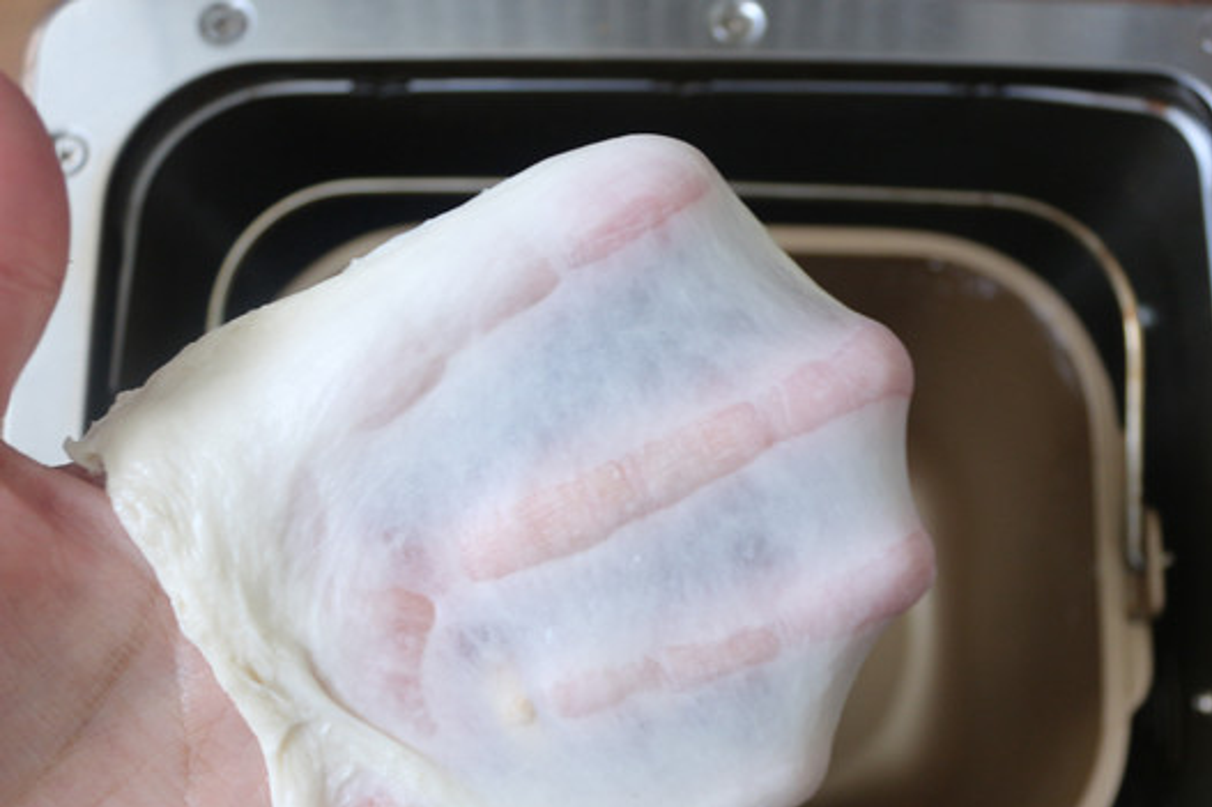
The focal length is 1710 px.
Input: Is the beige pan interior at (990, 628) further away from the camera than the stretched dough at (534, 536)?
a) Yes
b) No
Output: a
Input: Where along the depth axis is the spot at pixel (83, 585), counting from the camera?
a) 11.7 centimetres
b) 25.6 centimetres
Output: b
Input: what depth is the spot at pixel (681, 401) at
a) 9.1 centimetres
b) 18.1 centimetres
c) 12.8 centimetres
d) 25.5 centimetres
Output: d
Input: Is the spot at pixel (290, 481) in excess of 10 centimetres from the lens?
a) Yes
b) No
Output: a
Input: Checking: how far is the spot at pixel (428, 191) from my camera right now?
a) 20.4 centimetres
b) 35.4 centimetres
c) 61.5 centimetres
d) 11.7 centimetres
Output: b
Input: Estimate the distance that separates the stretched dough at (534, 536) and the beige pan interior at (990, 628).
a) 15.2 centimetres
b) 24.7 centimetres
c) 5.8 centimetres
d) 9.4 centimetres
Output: a
